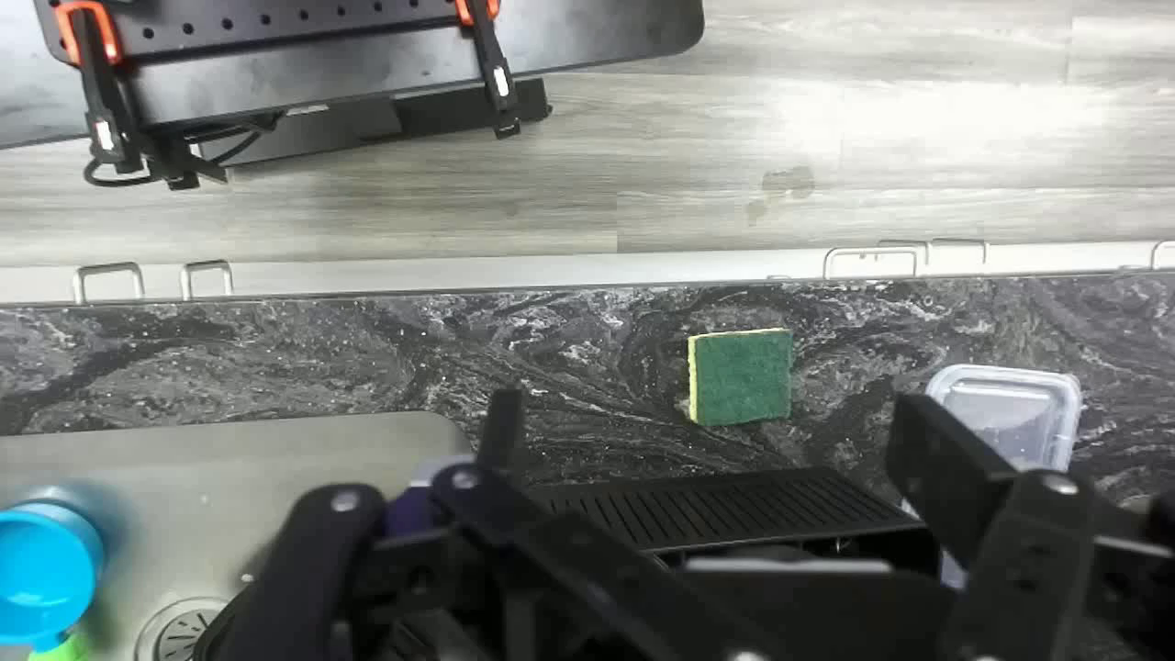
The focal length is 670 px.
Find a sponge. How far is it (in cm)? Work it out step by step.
Pixel: (742, 376)
Endpoints: (688, 377), (791, 377)
Span in pixels = 791 - 688 = 103 px
Physical span ≈ 8.6 cm
Distance from the camera = focal length * physical span / span in pixels = 670 * 8.6 / 103 = 55.9 cm
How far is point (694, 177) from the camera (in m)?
1.449
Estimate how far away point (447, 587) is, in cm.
11.5
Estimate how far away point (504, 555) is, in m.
0.096
